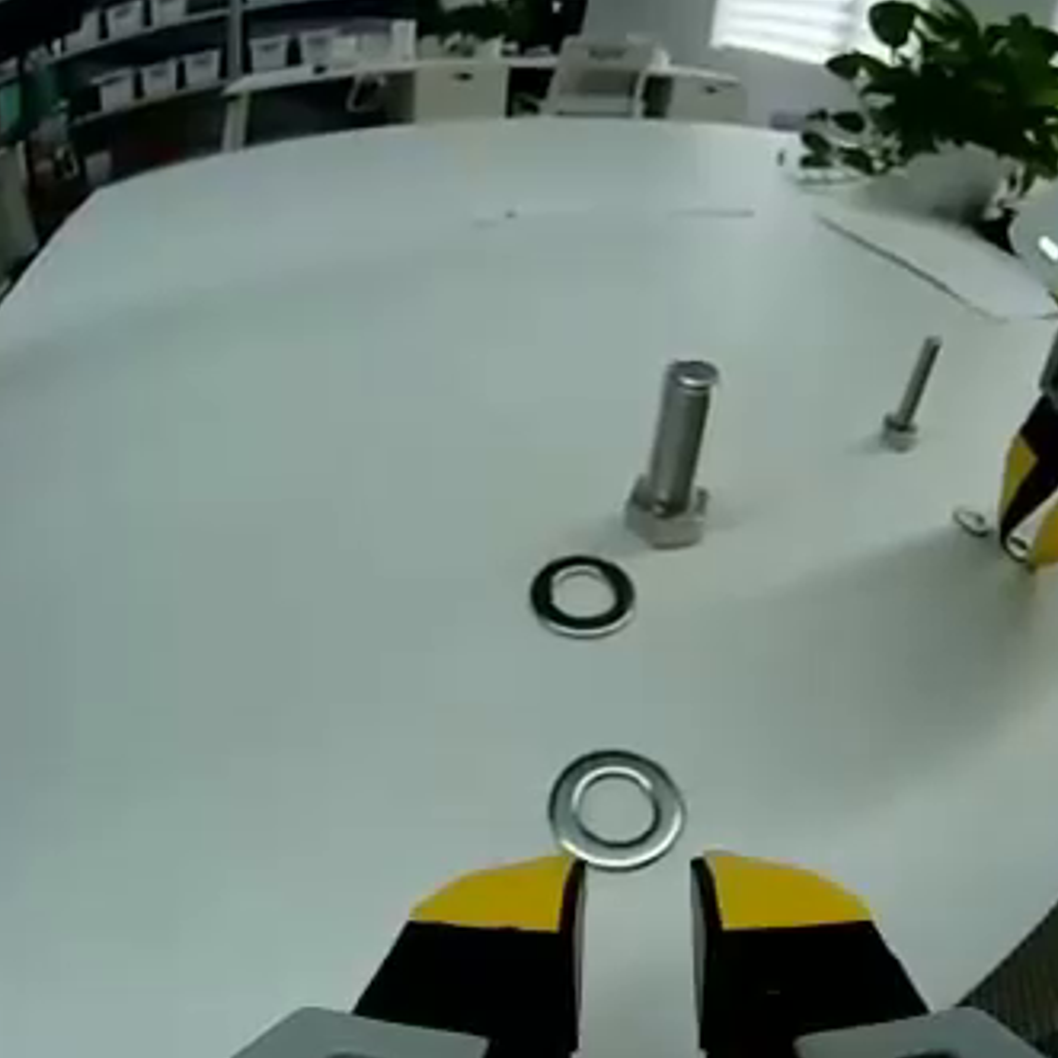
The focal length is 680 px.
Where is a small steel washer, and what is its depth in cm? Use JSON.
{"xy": [599, 765], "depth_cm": 18.9}
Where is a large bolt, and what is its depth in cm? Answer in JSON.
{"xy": [663, 509], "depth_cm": 25.2}
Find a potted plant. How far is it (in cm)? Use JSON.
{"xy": [966, 100], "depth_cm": 69.3}
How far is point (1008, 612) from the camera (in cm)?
25.3
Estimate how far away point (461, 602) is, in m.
0.227
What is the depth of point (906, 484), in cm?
30.8
